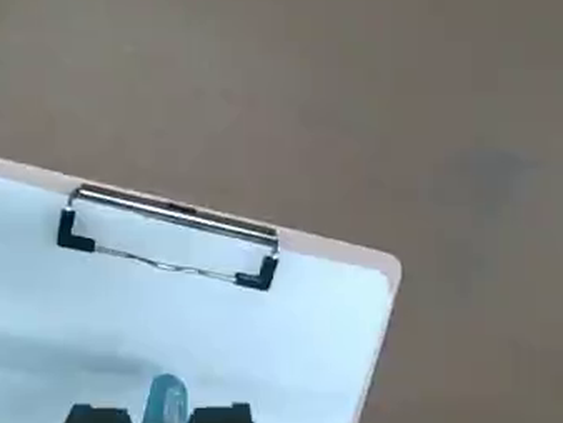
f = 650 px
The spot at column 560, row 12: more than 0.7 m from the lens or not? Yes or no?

No

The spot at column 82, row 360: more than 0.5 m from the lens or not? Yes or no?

No

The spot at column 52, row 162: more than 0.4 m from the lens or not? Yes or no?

No

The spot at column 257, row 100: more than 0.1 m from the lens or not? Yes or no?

Yes

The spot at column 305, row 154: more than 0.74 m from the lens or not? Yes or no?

No

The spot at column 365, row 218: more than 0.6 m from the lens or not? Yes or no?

No

